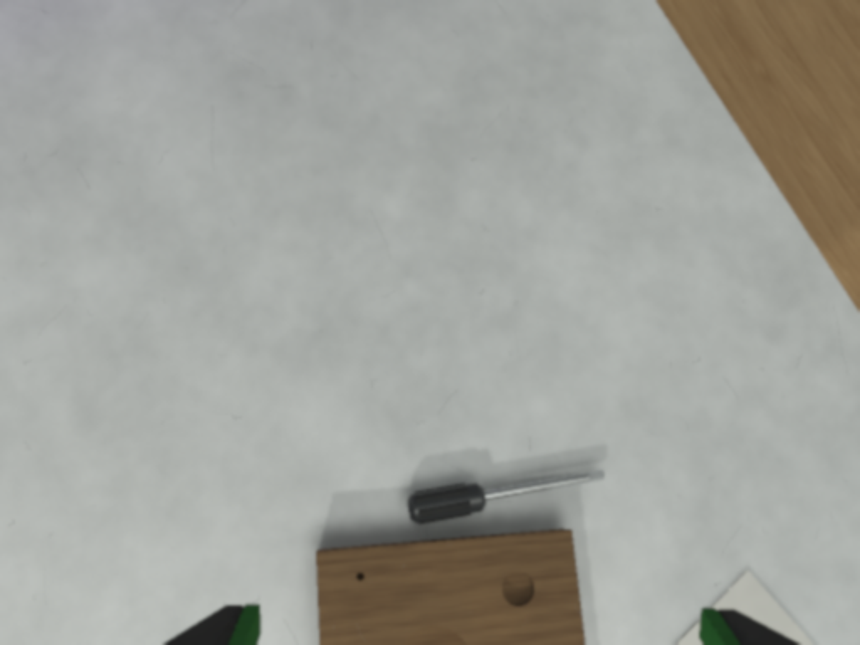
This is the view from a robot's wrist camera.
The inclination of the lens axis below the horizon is 75°.
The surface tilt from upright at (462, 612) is 90°.
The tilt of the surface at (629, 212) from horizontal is 0°.
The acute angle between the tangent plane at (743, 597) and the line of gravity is 90°.
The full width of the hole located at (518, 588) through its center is 1.9 cm.
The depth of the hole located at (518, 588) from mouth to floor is 0.7 cm.
